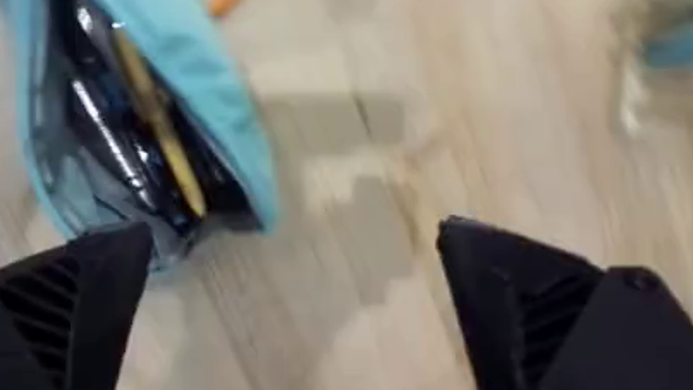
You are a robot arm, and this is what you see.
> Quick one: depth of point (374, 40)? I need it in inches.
15.4
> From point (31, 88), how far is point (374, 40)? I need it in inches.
8.1
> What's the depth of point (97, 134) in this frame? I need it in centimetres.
33.1
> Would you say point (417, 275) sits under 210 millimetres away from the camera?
No
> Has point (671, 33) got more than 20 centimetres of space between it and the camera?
Yes
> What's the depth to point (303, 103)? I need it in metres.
0.389
